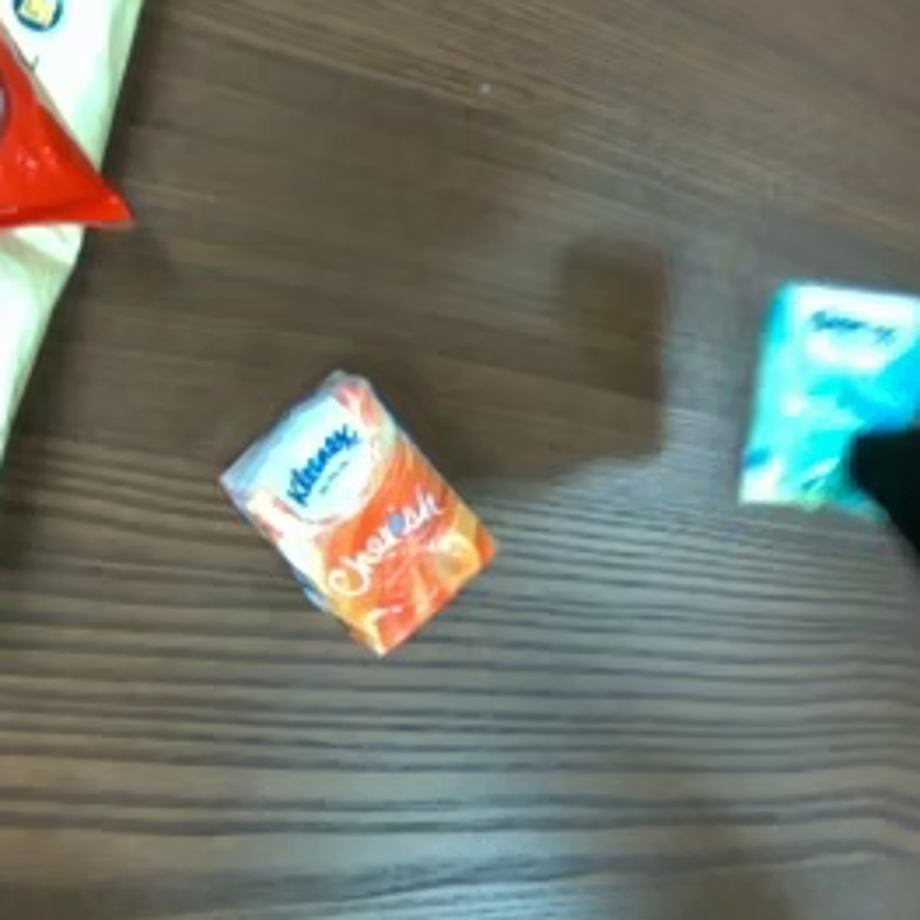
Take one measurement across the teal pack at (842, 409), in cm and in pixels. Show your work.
Real size ≈ 7.7 cm
Edge pixels: (827, 501), (862, 291)
Size in the image = √((862 − 827)² + (501 − 291)²) = 213 px
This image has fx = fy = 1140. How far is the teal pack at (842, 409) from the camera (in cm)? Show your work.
Distance from the camera = focal length × real size ÷ size in the image = 1140 × 7.7 ÷ 213 = 41.2 cm
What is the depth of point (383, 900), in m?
0.396
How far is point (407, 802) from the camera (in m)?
0.393
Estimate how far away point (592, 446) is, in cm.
40.2
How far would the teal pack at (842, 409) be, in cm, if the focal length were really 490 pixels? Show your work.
Distance from the camera = focal length × real size ÷ size in the image = 490 × 7.7 ÷ 213 = 17.7 cm
